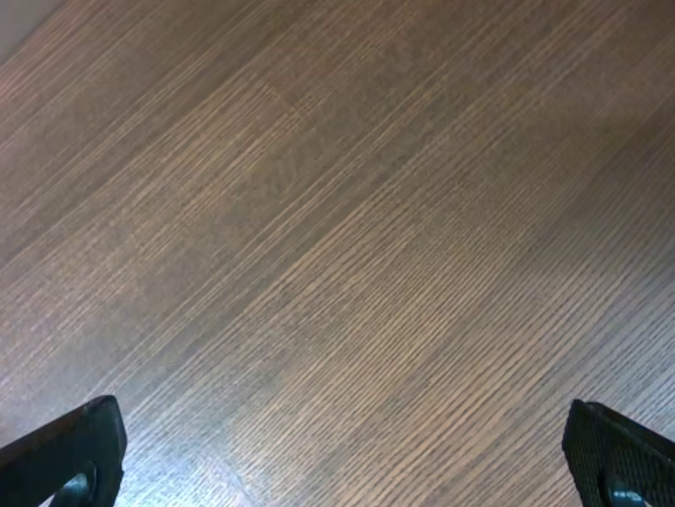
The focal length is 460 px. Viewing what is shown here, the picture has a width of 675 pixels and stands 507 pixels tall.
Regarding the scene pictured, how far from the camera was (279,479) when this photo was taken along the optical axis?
0.809 feet

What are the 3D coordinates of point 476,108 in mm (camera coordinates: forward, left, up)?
(263, -81, 84)

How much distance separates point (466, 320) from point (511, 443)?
0.066m

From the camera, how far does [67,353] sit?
0.276 metres

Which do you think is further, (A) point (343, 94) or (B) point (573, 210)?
(A) point (343, 94)

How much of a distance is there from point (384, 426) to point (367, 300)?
67mm

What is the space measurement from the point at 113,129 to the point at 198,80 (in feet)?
0.205

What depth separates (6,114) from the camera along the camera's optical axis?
0.309 metres

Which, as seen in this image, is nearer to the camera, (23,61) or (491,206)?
(491,206)

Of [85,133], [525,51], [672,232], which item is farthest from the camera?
[85,133]

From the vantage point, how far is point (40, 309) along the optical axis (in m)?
0.283

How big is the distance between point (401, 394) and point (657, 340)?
0.135 m

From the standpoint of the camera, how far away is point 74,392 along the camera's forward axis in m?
0.272

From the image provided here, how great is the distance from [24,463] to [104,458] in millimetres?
22

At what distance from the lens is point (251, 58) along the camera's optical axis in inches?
11.39

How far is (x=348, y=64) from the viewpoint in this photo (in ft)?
0.915

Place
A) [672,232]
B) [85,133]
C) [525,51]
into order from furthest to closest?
[85,133], [525,51], [672,232]

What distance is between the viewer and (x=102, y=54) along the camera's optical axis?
0.306 m

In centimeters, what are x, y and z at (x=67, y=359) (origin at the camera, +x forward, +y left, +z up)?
(27.6, 15.9, -6.2)

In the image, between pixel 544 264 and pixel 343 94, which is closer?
pixel 544 264

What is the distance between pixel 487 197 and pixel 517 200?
0.016 metres

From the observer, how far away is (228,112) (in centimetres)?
28.6

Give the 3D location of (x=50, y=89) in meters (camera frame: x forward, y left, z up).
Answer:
(0.308, 0.189, 0.108)
